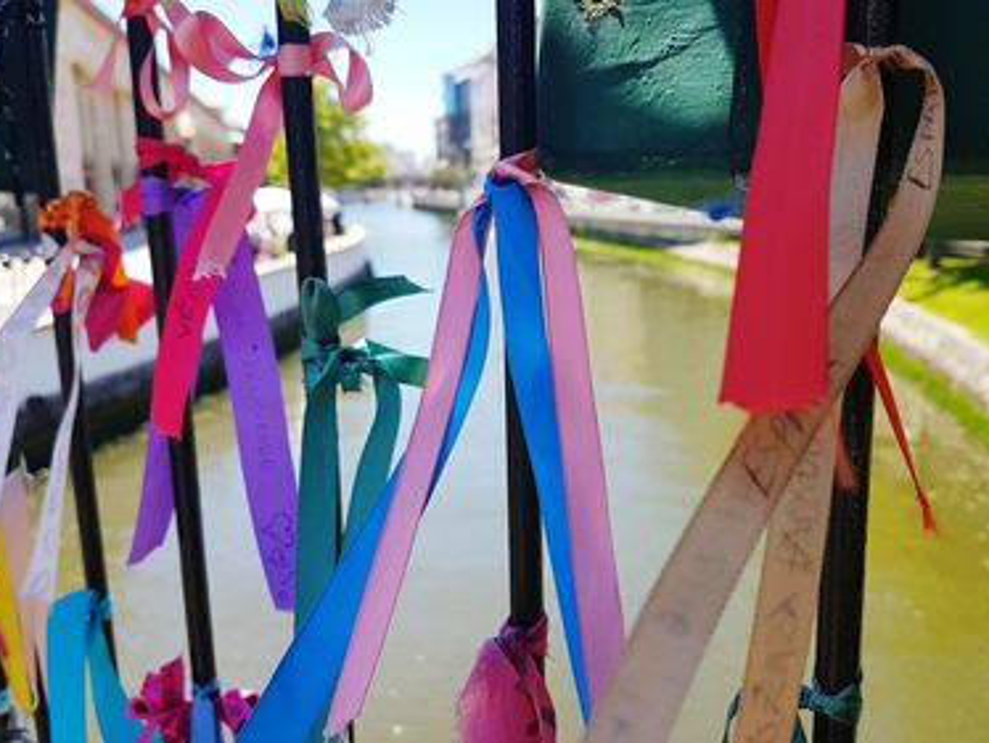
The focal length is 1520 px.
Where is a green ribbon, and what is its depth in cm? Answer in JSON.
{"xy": [323, 421], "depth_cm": 61.7}
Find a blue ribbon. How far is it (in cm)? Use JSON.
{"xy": [543, 445], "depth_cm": 54.4}
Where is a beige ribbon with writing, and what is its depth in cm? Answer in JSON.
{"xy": [818, 487], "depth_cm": 48.0}
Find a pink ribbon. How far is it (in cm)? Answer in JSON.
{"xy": [432, 434], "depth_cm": 55.0}
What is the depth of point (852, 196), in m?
0.475
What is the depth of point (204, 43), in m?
0.627
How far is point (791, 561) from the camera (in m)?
0.484
